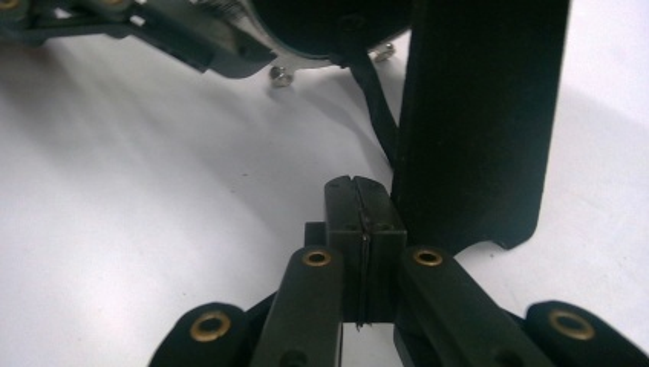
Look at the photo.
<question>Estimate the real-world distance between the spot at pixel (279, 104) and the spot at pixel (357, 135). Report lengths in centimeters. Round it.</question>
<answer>~4 centimeters</answer>
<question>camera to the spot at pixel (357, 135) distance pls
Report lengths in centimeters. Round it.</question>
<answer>15 centimeters, roughly.</answer>
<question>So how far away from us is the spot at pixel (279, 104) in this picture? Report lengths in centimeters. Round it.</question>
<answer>Looks like 16 centimeters.</answer>
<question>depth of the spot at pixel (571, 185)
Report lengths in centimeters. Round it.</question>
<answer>Roughly 14 centimeters.</answer>
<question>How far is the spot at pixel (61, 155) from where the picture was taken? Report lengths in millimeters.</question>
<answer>Looks like 136 millimeters.</answer>
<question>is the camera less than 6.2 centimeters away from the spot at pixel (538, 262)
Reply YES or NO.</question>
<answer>NO</answer>
